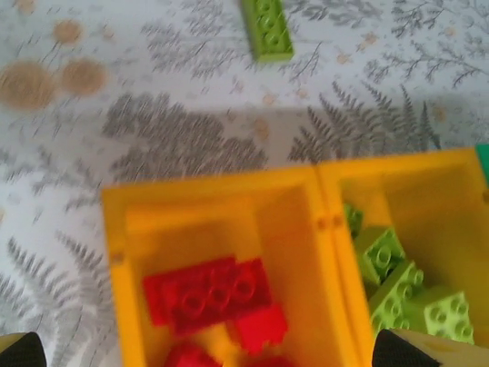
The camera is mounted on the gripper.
Prompt: Seen from behind a backlit sign showing this photo, does the lime green lego seen at column 265, row 20 appear to the left or right of the lime green studded brick seen at column 437, row 312?
Response: Right.

Prompt: If this photo were rotated 90 degrees counterclockwise, would the lime green studded brick seen at column 437, row 312 be below or above the lime green lego seen at column 265, row 20?
Response: Above.

